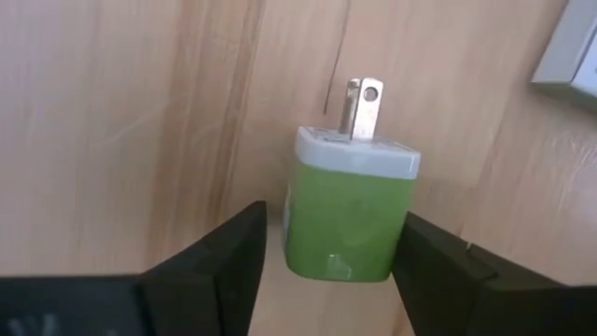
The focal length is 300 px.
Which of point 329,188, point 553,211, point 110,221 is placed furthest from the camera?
point 553,211

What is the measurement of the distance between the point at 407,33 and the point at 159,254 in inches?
4.31

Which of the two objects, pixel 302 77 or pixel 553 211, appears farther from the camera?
pixel 553 211

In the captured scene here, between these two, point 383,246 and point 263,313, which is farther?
point 263,313

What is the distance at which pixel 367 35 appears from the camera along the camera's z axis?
0.095 m

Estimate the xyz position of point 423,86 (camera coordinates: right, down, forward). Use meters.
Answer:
(0.043, -0.028, 0.102)

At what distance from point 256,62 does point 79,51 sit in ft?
0.160

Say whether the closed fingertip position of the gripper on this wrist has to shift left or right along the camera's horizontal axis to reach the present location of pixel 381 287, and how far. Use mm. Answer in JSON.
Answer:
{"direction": "right", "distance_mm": 23}

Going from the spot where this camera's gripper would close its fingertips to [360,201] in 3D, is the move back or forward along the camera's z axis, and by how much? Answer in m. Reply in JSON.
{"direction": "back", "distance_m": 0.032}

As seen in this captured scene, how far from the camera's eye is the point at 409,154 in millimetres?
76

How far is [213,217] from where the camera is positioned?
10.2cm

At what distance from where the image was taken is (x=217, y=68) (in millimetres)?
90

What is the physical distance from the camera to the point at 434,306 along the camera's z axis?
7.5 centimetres

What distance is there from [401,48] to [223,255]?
8.3cm

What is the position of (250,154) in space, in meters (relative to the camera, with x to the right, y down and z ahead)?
(-0.015, -0.004, 0.099)

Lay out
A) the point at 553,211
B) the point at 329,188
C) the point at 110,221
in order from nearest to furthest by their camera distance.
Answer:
the point at 329,188, the point at 110,221, the point at 553,211

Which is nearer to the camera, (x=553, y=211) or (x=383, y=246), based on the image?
(x=383, y=246)

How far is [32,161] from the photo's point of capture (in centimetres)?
8.9

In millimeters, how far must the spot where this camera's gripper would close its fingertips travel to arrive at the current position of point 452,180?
50

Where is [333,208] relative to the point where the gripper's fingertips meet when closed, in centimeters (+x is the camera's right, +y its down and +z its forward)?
(-0.1, -0.8, -3.2)

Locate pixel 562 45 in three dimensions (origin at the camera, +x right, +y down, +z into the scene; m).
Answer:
(0.088, -0.041, 0.100)

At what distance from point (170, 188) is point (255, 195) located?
27 millimetres

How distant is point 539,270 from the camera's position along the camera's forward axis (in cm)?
13.3

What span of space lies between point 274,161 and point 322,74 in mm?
32

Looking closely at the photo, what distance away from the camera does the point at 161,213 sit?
9.9 cm

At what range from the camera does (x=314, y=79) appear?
96 mm

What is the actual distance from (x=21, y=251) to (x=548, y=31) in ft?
0.622
